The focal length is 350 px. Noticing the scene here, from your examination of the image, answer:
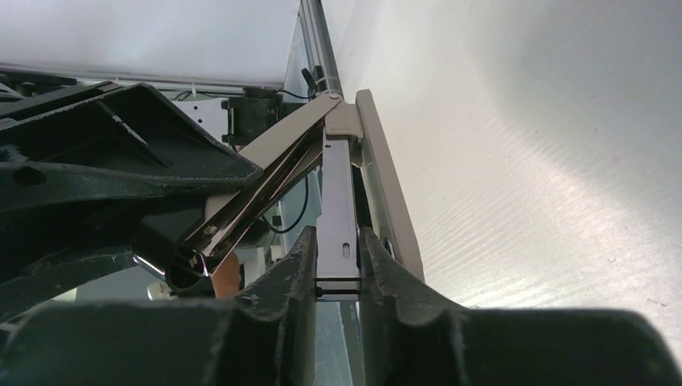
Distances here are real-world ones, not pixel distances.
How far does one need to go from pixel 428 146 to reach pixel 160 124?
0.677 ft

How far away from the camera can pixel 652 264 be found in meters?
0.143

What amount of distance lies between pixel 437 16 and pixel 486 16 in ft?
0.199

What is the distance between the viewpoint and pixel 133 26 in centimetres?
66.7

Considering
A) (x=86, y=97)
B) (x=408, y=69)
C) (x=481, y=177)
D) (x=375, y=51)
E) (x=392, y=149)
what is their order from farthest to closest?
(x=375, y=51)
(x=392, y=149)
(x=408, y=69)
(x=481, y=177)
(x=86, y=97)

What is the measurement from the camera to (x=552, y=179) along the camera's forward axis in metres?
0.185

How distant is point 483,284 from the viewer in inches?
9.27

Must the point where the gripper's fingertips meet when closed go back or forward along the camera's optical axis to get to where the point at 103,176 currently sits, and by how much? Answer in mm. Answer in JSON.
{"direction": "back", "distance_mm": 21}

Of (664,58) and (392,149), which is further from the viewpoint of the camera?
(392,149)

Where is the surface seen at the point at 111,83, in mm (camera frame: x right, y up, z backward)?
(-114, 54, -167)

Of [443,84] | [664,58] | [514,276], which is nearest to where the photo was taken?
[664,58]

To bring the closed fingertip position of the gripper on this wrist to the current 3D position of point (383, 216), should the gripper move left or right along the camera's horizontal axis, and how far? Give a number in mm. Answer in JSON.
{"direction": "right", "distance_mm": 19}

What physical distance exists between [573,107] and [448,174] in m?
0.106

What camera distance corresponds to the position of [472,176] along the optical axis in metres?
0.244

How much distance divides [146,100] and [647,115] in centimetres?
22.3

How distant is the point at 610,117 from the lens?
157 millimetres

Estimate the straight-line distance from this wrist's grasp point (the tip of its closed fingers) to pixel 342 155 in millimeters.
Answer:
41

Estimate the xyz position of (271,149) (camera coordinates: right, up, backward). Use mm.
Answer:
(-36, 22, -170)

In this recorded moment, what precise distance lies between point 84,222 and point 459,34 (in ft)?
0.856

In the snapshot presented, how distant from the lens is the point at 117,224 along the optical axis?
0.518 ft

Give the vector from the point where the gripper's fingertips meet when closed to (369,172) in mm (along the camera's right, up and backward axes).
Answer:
(14, 27, -22)

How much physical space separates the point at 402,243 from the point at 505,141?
0.406 ft

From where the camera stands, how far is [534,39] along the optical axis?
19.4cm

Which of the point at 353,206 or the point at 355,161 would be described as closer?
the point at 353,206

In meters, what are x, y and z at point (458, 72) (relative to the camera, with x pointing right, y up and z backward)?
(0.085, 0.089, -0.255)

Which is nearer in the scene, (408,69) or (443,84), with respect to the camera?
(443,84)

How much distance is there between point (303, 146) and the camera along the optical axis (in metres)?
0.184
